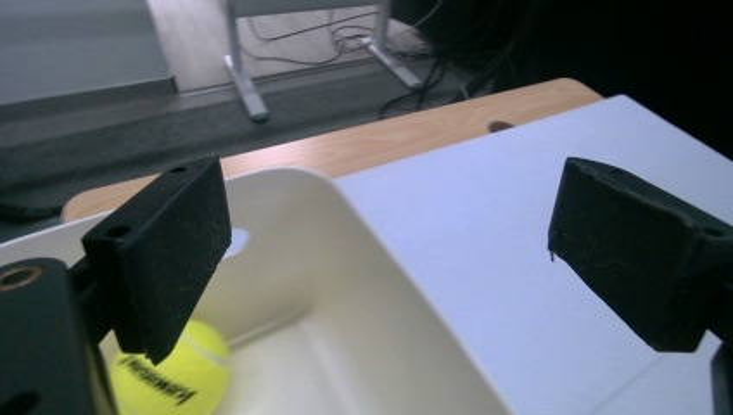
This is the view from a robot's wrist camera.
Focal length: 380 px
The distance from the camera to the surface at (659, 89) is 1139 millimetres.
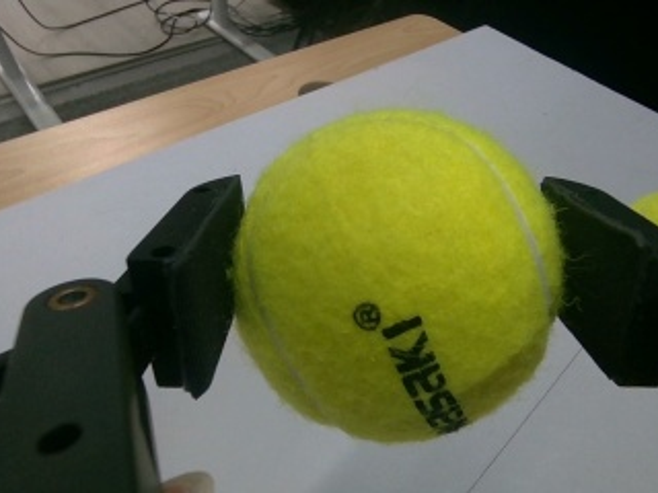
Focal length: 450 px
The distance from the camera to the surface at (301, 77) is 464 millimetres.
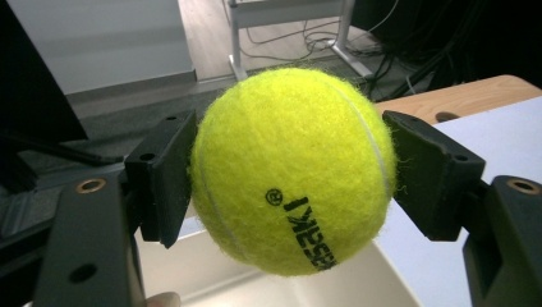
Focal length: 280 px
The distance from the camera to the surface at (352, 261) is 187 millimetres.
